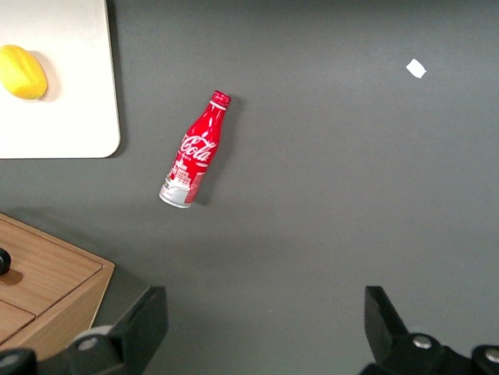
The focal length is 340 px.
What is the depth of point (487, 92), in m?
0.523
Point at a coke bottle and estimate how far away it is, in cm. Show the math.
Position in the image: (201, 142)
Edge pixels: (171, 205), (223, 94)
Size in the image = sqrt((223 - 171)**2 + (205 - 94)**2) = 123 px
Real size ~ 18.7 cm
Distance = focal length * real size / size in the image = 340 * 18.7 / 123 = 51.7 cm
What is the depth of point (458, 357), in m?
0.097
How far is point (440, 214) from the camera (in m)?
0.559
